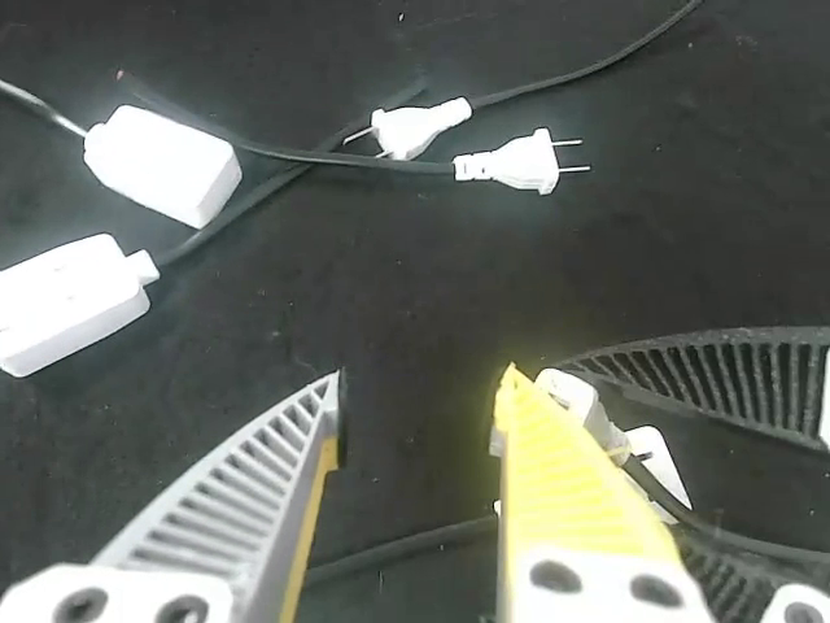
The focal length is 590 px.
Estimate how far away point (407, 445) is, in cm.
19.7
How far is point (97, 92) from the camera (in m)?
0.243
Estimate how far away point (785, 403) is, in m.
0.110
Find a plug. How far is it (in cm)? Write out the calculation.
Location: (525, 165)
Edge pixels: (512, 140), (528, 188)
Apparent size = √((528 - 512)² + (188 - 140)²) = 51 px
Physical size ≈ 1.9 cm
Distance from the camera = focal length × physical size / apparent size = 590 × 1.9 / 51 = 22.0 cm
